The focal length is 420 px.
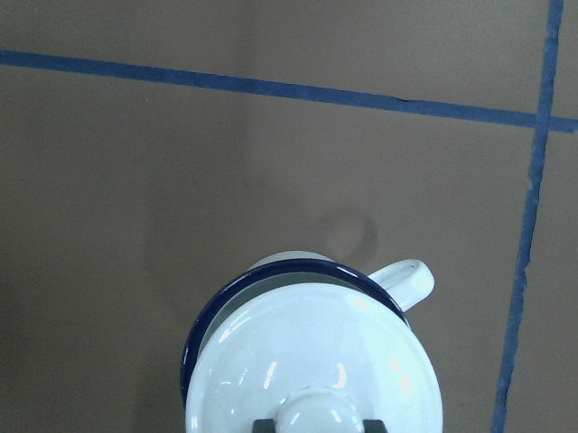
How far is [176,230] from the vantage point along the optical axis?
0.288m

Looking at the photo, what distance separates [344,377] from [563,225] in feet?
0.749

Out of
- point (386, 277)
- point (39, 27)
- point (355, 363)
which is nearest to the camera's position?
point (355, 363)

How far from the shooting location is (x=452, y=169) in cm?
28.8

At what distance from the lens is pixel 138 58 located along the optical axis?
284mm

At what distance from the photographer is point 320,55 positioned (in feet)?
0.934

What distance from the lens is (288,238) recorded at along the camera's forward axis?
0.289 meters

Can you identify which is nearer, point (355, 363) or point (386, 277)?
point (355, 363)

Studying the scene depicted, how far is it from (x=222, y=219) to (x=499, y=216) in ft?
0.629

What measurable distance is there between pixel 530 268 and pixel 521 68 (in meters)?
0.138

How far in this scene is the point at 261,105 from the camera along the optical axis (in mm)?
286

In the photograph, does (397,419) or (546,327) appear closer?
(397,419)

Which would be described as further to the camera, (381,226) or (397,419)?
(381,226)

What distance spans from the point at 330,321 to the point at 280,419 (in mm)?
37

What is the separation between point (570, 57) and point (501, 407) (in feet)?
0.816

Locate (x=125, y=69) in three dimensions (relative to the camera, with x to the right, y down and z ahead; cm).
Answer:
(-11.1, -10.1, 28.4)

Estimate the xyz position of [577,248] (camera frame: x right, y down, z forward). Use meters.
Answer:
(0.201, 0.021, 0.291)

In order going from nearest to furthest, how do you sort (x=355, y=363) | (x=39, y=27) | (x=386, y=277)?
(x=355, y=363) → (x=386, y=277) → (x=39, y=27)

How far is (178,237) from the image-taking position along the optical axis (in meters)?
0.288

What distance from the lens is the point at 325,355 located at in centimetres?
15.0

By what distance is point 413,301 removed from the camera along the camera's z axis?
219 mm

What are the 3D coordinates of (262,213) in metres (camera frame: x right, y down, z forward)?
(-0.018, -0.003, 0.288)

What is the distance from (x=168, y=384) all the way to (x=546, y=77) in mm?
337
